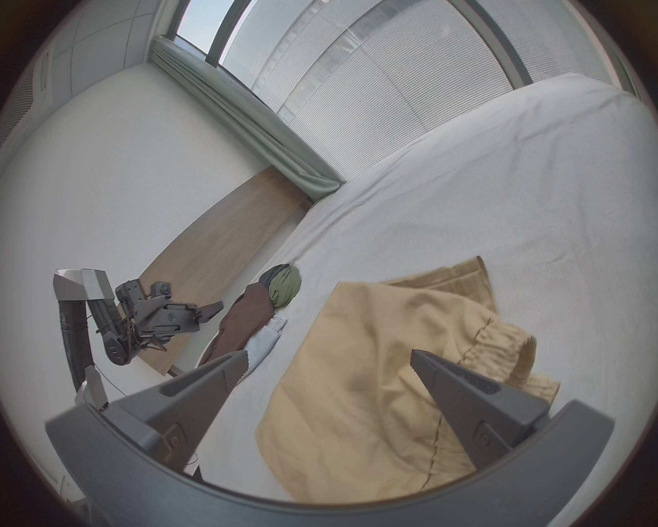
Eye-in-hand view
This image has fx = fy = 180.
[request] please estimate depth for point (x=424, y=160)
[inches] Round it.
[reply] Around 18in.
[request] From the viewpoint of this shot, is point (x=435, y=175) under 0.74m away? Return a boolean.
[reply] True
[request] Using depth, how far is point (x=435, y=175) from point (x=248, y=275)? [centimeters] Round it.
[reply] I get 101cm.
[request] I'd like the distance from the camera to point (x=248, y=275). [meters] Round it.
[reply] Roughly 1.00m.
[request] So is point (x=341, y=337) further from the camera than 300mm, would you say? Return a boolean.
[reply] False
